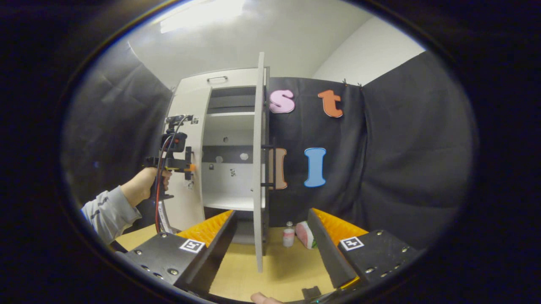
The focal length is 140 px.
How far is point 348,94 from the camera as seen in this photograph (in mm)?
944

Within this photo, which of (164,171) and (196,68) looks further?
(196,68)

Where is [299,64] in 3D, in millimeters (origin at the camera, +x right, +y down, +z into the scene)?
(528, -1911, 1942)

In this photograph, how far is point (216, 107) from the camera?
2.639 feet

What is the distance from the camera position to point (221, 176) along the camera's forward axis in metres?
0.830

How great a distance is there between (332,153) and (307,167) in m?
0.229

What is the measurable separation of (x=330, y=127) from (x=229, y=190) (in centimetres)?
88.5

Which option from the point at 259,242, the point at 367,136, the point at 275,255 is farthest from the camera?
the point at 367,136

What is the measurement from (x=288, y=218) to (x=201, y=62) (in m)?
2.769

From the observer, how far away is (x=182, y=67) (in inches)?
55.87

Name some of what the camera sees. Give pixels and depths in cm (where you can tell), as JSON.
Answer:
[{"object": "sleeve", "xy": [107, 213]}, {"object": "small bottle", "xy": [288, 236], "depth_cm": 62.8}, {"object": "wooden floor", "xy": [279, 270]}]

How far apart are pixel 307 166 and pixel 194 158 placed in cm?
72.2

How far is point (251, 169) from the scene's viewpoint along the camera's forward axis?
33.20 inches

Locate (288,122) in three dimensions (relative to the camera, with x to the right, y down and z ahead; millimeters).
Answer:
(121, -274, 954)

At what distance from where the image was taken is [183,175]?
0.473m

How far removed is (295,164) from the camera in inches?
36.68

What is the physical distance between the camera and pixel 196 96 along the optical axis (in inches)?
20.04

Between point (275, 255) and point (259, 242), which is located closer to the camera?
point (259, 242)
